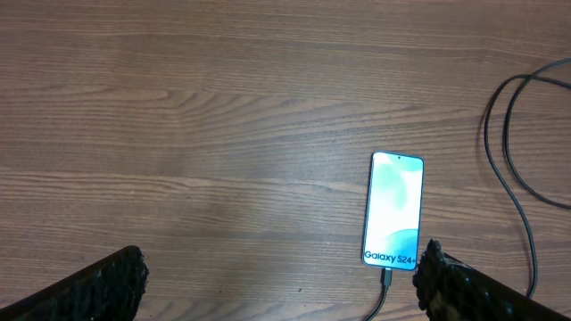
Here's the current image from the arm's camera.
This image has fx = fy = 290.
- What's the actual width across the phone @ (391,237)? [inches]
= 3.0
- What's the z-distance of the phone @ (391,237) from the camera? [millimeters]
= 395
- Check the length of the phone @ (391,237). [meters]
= 0.156
